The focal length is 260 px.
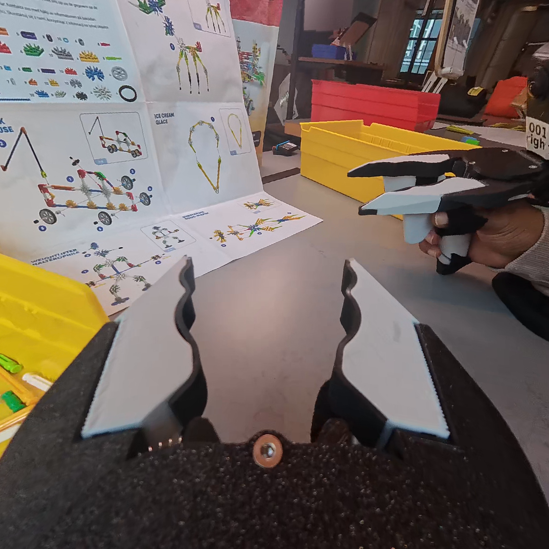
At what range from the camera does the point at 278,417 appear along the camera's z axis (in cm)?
17.9

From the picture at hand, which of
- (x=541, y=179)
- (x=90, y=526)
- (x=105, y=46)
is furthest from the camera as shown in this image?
(x=105, y=46)

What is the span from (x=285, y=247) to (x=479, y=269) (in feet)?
0.868

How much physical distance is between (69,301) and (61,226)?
0.245 m

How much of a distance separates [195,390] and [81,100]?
0.353 meters

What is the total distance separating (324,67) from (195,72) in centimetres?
313.6

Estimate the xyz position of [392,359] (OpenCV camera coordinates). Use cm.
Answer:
(3.5, 2.5, 7.6)

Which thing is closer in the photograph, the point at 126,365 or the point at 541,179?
the point at 126,365

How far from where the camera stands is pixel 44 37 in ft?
0.835

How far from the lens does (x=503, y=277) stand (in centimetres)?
31.8

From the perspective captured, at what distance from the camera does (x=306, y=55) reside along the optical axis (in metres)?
2.768

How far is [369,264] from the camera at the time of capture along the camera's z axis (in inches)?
13.58

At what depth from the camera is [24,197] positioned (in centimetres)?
27.7

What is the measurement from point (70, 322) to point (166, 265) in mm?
172

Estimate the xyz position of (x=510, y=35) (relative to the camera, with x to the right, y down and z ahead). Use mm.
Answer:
(4198, -4234, 4907)

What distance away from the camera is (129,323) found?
8.7 cm

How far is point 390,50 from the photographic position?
489.8 cm

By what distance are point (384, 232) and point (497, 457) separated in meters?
0.404

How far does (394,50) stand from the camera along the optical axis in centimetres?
492.4

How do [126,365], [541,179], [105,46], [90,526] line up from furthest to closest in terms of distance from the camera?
[105,46] → [541,179] → [126,365] → [90,526]

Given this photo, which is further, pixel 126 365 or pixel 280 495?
pixel 126 365

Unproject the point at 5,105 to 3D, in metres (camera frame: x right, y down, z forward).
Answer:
(-0.245, -0.153, 0.244)
